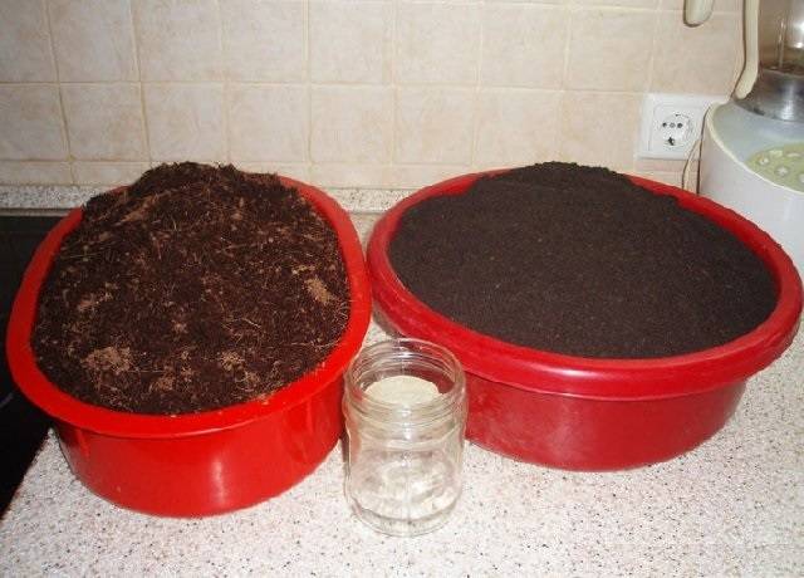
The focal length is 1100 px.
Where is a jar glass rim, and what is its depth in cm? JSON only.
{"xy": [413, 356], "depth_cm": 82.0}
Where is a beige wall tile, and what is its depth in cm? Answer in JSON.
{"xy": [609, 49], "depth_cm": 113.8}
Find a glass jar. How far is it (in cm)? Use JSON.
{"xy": [403, 437], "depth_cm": 77.6}
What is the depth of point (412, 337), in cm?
82.9
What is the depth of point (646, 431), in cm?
80.4
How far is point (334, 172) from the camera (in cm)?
120.2
